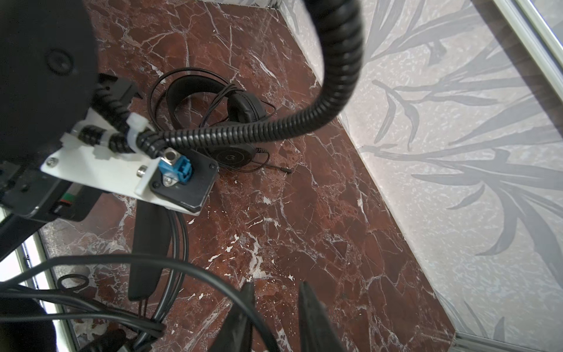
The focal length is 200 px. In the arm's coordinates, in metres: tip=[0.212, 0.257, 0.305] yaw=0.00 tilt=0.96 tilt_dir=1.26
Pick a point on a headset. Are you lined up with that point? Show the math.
Headset: pixel (245, 109)
Going straight down, the gripper lands at: (200, 279)
Gap right in the picture ≈ 0.029 m
Gap up in the picture ≈ 0.275 m
Picture right, in the arm's axes = (cos(yaw), sin(yaw)) = (cos(0.00), sin(0.00)) = (1.000, 0.000)
Picture up, in the arm's axes = (-sin(yaw), cos(yaw)) = (0.000, 1.000)
Move = gap right × picture right + gap up × picture up = 0.029 × (1.000, 0.000) + 0.275 × (0.000, 1.000) = (0.029, 0.275) m
New position = tip + move = (0.212, 0.257) + (0.029, 0.275) = (0.241, 0.532) m
Distance to move = √(0.029² + 0.275²) = 0.277 m
Lined up (within 0.02 m)? 0.277 ≥ 0.02, so no
